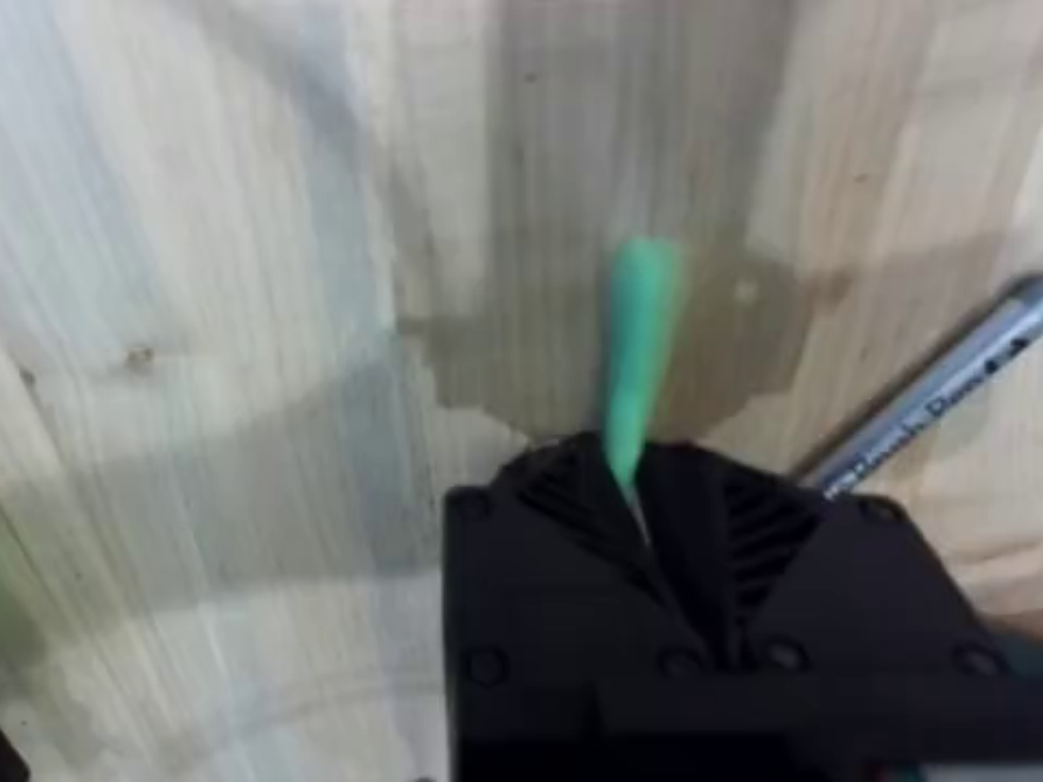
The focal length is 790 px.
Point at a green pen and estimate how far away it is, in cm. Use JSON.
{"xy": [642, 346], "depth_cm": 18.7}
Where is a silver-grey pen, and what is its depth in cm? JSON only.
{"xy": [948, 389], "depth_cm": 19.5}
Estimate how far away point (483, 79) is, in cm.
15.4
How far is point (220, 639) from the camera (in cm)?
24.1
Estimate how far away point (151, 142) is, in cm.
15.7
